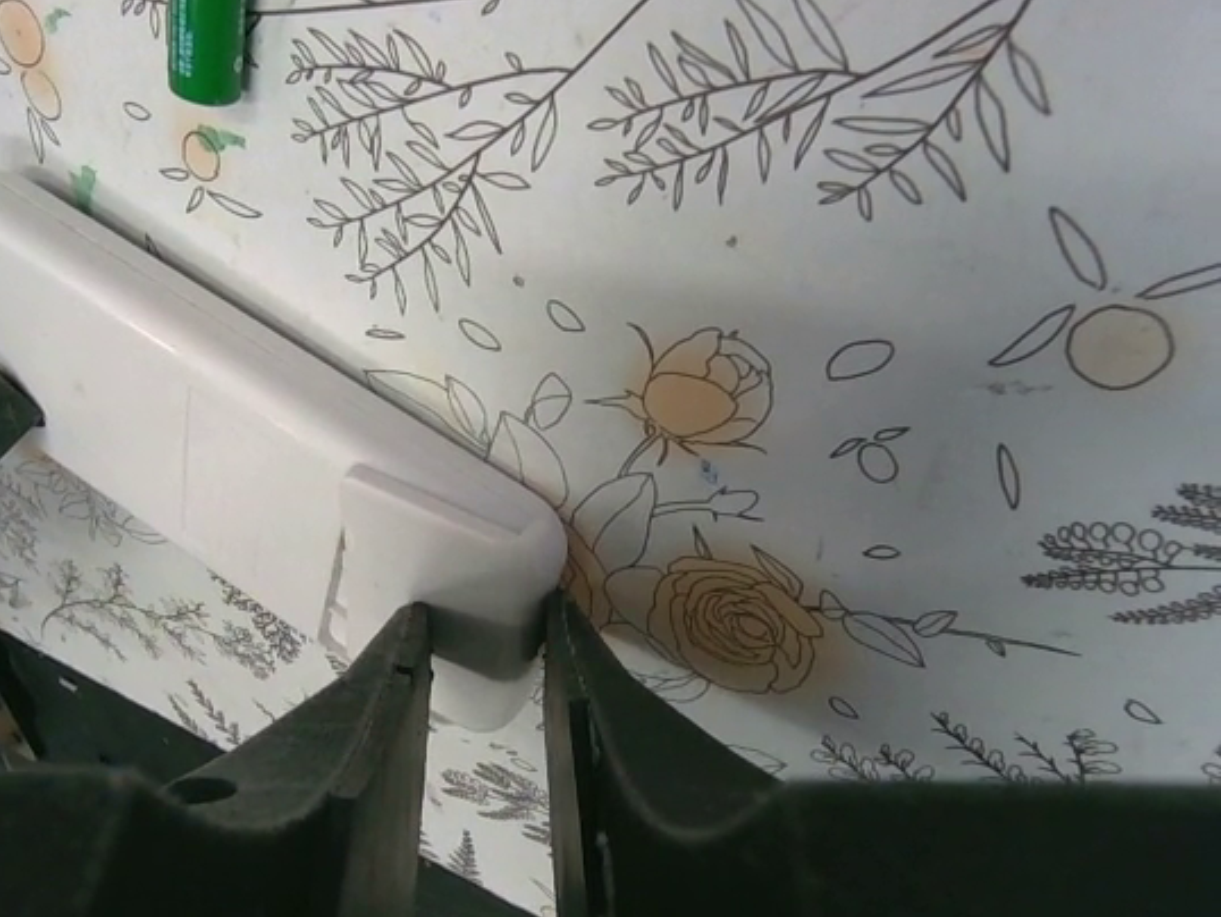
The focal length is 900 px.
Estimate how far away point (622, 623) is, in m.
0.150
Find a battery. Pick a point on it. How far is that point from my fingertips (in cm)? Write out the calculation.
Where the fingertips would meet: pixel (487, 624), depth: about 14.9 cm
Battery: pixel (189, 35), depth: about 12.1 cm
Forward = object depth - fingertip depth = 12.1 - 14.9 = -2.8 cm
Right of the fingertips: about -4.0 cm
Down from the fingertips: about -8.4 cm
Straight-line distance = sqrt(forward^2 + right^2 + down^2) = sqrt((-2.8)^2 + (-4.0)^2 + (-8.4)^2) = 9.7 cm
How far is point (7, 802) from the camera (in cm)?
3.4
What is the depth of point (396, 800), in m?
0.105
